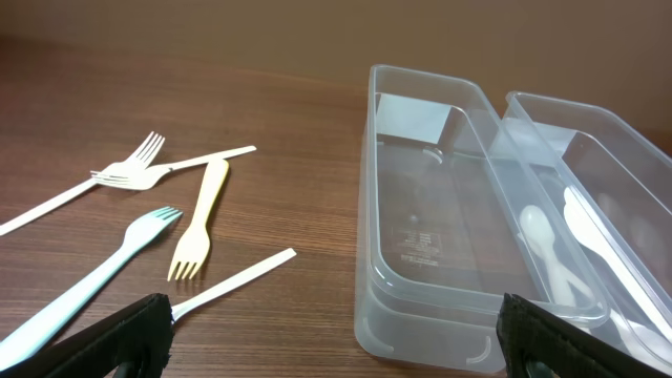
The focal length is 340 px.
Question: what depth is the white fork handle at x=238, y=277 at
Round it. Reply in plain English.
Answer: Seen from the camera, the white fork handle at x=238, y=277 lies at a depth of 27 centimetres.

Question: The spot at pixel x=589, y=26 vs the yellow fork at x=200, y=226, which is nearer the lens? Reply in plain English.
Answer: Of the spot at pixel x=589, y=26 and the yellow fork at x=200, y=226, the camera is closer to the yellow fork at x=200, y=226.

Question: Which would the camera see as farther away: the spot at pixel x=487, y=243 or the spot at pixel x=271, y=352? Reply in plain English.
Answer: Of the pair the spot at pixel x=487, y=243 and the spot at pixel x=271, y=352, the one farther out is the spot at pixel x=487, y=243.

Question: Tell me which of the spot at pixel x=90, y=333 and the spot at pixel x=316, y=146 is more distant from the lens. Reply in plain English.
Answer: Of the spot at pixel x=90, y=333 and the spot at pixel x=316, y=146, the one sitting further away is the spot at pixel x=316, y=146.

Question: Depth of the spot at pixel x=162, y=224 from the viewer? Round it. Reply in plain English.
Answer: From where the picture was taken, the spot at pixel x=162, y=224 is about 29 centimetres away.

Question: How much distance separates the camera from the spot at pixel x=491, y=271? Round it. Reply in plain English.
Answer: The range from the camera to the spot at pixel x=491, y=271 is 32 centimetres.

